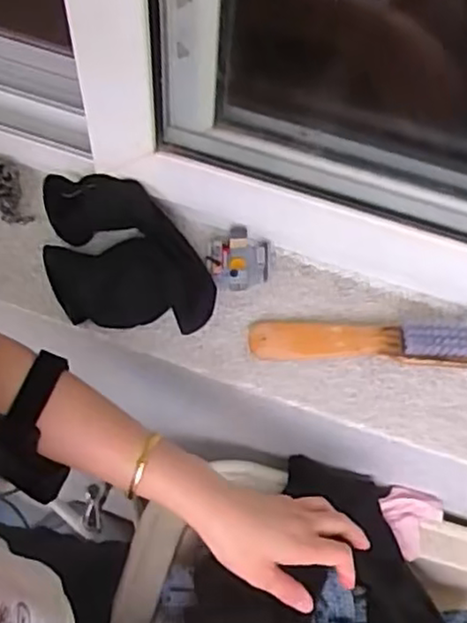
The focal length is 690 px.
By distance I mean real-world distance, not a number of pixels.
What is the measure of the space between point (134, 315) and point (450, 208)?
0.287 meters

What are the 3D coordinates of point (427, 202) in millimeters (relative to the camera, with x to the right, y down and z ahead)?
(162, -89, 594)

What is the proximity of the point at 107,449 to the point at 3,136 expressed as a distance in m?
0.340

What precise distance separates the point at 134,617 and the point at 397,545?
10.81 inches

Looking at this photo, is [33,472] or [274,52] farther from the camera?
[274,52]

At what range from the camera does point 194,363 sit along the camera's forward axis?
24.72 inches

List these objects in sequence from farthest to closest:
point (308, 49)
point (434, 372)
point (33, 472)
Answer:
point (308, 49) > point (434, 372) > point (33, 472)

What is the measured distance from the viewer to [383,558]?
671 mm

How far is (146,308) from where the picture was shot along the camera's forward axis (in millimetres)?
635

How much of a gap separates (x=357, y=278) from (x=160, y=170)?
0.210 m

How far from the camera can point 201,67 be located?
1.907 ft

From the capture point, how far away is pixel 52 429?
48.3 centimetres

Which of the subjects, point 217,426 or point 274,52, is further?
point 274,52

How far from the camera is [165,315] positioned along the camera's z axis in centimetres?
64.2

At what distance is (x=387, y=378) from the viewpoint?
2.065 feet

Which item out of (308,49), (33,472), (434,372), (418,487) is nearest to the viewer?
(33,472)

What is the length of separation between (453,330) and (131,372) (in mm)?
297

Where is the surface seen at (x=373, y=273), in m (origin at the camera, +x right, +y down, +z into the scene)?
(0.132, -0.035, 0.664)

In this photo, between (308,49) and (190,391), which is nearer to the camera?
(190,391)

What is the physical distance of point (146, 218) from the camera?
25.53 inches

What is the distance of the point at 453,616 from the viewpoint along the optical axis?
684 millimetres

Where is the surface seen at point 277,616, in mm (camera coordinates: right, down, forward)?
(36, 244, 539)

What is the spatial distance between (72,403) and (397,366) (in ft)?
0.983
